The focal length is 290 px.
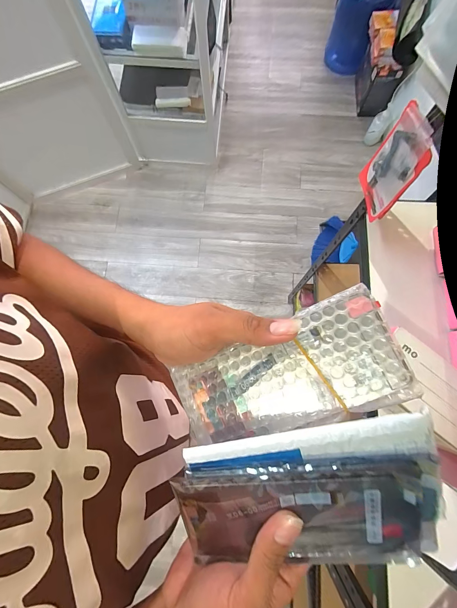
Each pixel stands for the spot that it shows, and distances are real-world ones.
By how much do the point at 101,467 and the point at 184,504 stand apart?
6.8 centimetres

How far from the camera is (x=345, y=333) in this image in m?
0.209

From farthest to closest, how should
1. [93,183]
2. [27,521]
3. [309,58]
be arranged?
[309,58] → [93,183] → [27,521]

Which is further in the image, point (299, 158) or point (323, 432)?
point (299, 158)

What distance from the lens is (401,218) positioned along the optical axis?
1.870ft

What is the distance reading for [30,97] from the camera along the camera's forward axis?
1.059 m

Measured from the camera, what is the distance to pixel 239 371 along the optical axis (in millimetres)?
228

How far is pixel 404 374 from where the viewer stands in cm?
19.7

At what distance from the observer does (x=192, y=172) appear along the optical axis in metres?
1.518

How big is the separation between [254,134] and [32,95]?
39.60 inches

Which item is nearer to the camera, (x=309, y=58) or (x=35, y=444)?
(x=35, y=444)

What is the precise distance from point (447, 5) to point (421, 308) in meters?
0.435

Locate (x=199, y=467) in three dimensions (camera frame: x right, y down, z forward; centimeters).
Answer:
(-2.1, 12.0, 21.0)

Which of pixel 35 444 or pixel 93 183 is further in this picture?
pixel 93 183

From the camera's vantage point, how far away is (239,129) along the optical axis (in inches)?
61.73

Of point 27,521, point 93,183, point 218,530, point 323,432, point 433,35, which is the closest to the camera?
point 27,521

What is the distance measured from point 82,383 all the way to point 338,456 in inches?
7.19

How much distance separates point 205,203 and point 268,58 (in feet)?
3.338

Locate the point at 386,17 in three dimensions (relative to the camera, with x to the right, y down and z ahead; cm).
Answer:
(72.8, -131.8, 132.1)

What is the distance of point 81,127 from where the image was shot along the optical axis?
1.212 meters

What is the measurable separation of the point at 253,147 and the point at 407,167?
1303 millimetres

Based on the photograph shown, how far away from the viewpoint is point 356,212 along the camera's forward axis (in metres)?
0.608

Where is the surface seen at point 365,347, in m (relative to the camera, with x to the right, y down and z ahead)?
(0.097, 0.031, 0.205)
